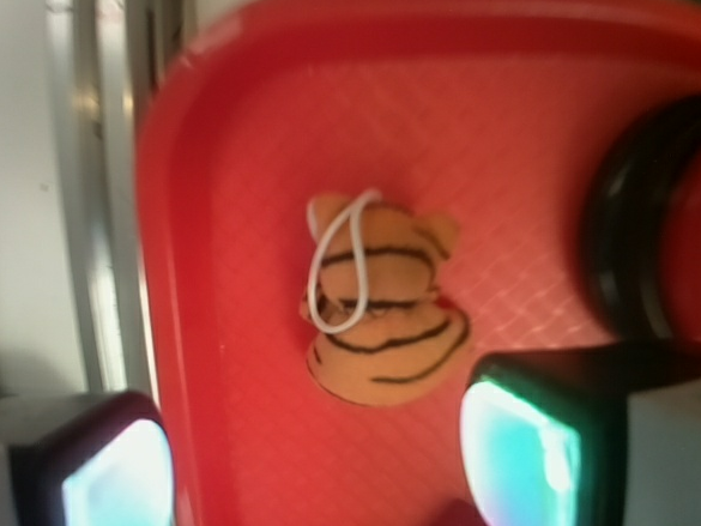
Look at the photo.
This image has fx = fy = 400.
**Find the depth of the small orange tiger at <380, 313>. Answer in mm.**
approximately 93 mm

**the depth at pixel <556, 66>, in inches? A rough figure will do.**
approximately 5 in

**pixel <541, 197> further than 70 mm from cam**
yes

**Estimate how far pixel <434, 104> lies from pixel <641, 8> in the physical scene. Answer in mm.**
approximately 60 mm

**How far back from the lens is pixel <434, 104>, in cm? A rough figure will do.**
approximately 12 cm

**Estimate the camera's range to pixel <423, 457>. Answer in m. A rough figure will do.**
approximately 0.14 m

